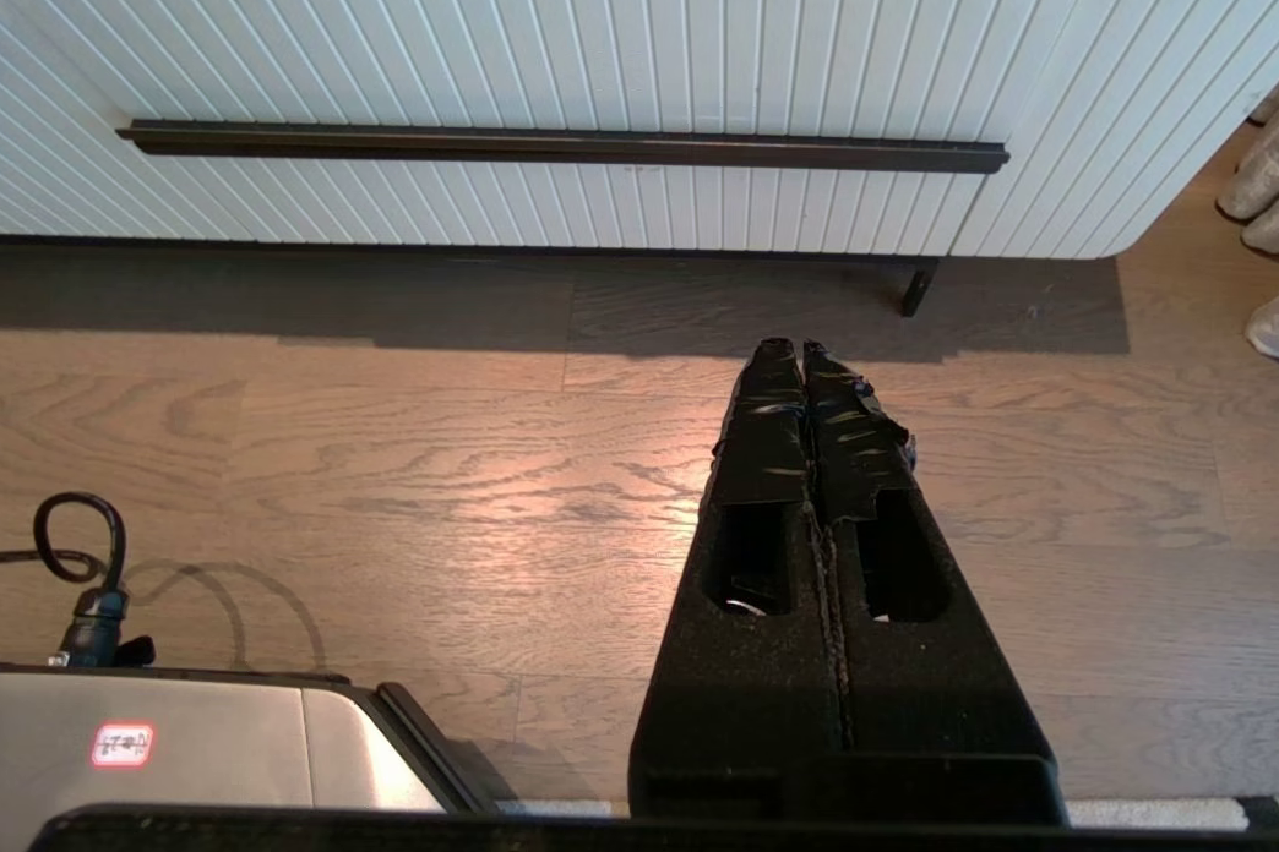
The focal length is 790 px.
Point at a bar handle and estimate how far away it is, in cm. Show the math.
Location: (562, 146)
Edge pixels: (119, 136), (1008, 159)
Size in pixels = √((1008 - 119)² + (159 - 136)²) = 889 px
Actual size ≈ 60.0 cm
Depth = focal length · actual size / size in pixels = 790 · 60.0 / 889 = 53.3 cm
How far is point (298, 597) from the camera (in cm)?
68.4
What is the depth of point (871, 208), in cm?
59.5
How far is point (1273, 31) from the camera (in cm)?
44.1
